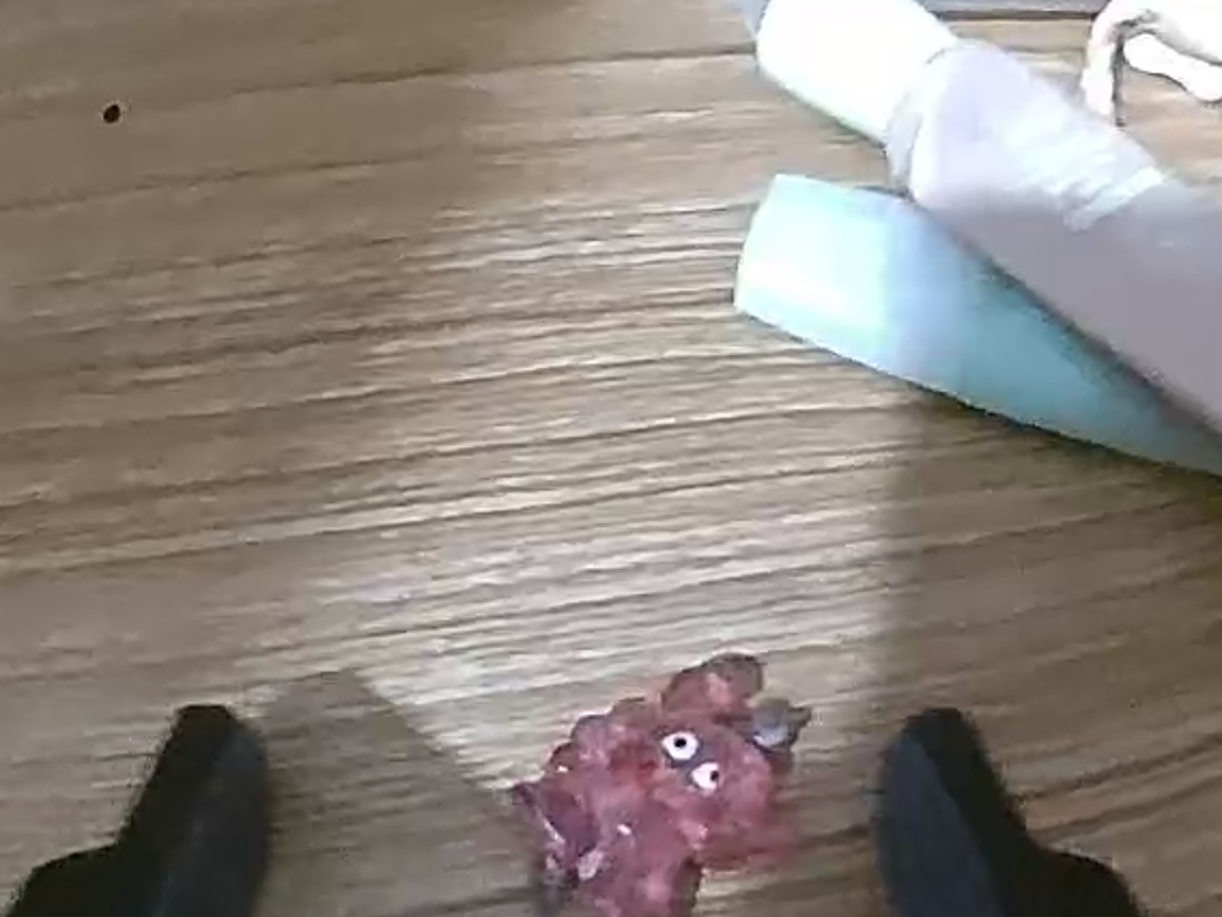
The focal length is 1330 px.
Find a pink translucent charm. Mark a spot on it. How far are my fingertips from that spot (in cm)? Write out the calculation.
Where the fingertips would meet: pixel (578, 759), depth: about 13.1 cm
Pink translucent charm: pixel (668, 786), depth: about 12.6 cm
Ahead = object depth - fingertip depth = 12.6 - 13.1 = -0.5 cm
Right of the fingertips: about 0.9 cm
Down from the fingertips: about 0.2 cm
Straight-line distance = sqrt(ahead^2 + right^2 + down^2) = sqrt((-0.5)^2 + 0.9^2 + 0.2^2) = 1.0 cm
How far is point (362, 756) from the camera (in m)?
0.13
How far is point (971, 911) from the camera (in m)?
0.09
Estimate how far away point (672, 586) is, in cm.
14.2
